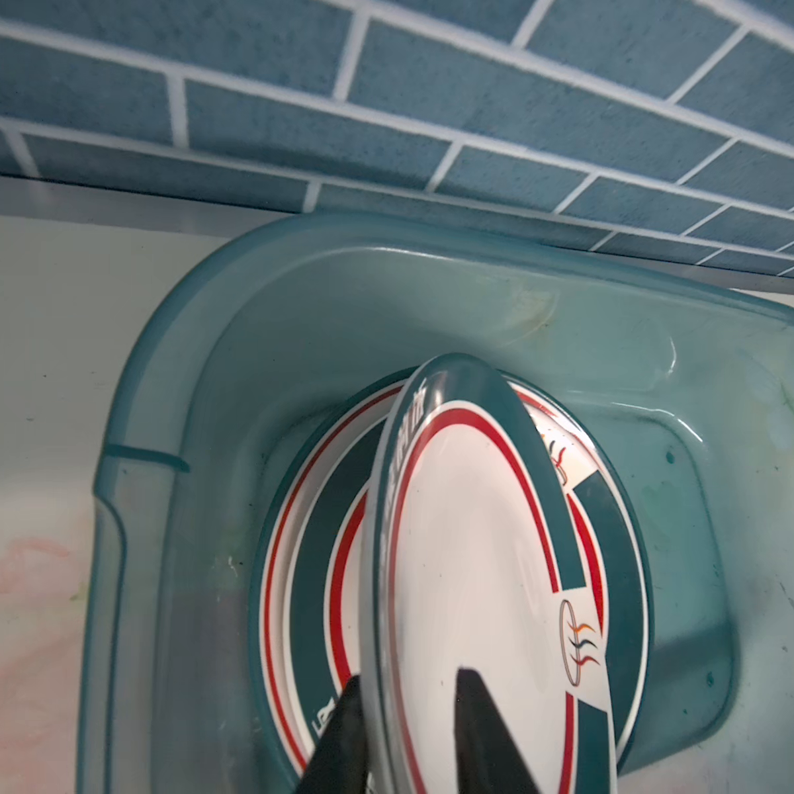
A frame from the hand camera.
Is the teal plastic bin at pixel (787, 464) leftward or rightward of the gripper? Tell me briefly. Right.
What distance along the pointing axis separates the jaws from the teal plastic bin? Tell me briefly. Roughly 17.9 cm.
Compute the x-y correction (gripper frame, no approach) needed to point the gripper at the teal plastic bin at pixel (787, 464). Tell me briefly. Shift 23.8 cm to the right and 6.0 cm down.
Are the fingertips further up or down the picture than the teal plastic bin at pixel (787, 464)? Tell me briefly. In the picture, the fingertips appear further down.
